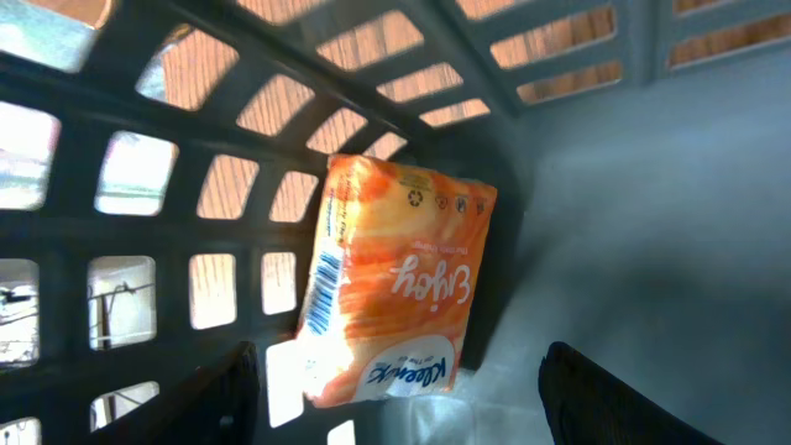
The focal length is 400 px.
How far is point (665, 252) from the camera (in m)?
0.117
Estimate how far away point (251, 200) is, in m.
0.121
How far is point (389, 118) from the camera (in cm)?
12.6
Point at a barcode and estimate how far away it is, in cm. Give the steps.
Location: (323, 296)
Edges: (315, 332), (331, 255)
Apparent size = sqrt((331 - 315)**2 + (332 - 255)**2) = 79 px
Actual size ~ 2.4 cm
Depth = focal length * actual size / apparent size = 400 * 2.4 / 79 = 12.2 cm
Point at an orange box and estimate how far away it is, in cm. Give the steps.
Location: (402, 226)
Edges: (364, 400), (415, 168)
Apparent size = sqrt((415 - 364)**2 + (400 - 168)**2) = 238 px
Actual size ~ 7.3 cm
Depth = focal length * actual size / apparent size = 400 * 7.3 / 238 = 12.3 cm
